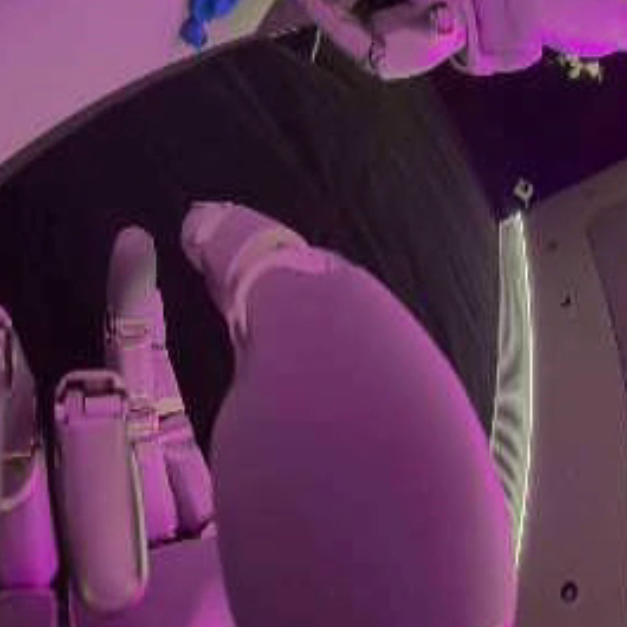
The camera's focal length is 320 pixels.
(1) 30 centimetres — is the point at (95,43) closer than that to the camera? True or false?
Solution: True
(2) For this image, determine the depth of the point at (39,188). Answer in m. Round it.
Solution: 0.19 metres from the camera.
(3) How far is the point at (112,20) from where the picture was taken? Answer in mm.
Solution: It's roughly 152 millimetres from the lens.
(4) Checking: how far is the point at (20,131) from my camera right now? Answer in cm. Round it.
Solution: 14 centimetres or so.
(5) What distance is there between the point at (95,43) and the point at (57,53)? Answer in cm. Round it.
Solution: My estimate is 3 centimetres.
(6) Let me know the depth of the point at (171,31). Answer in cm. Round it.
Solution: 22 centimetres.
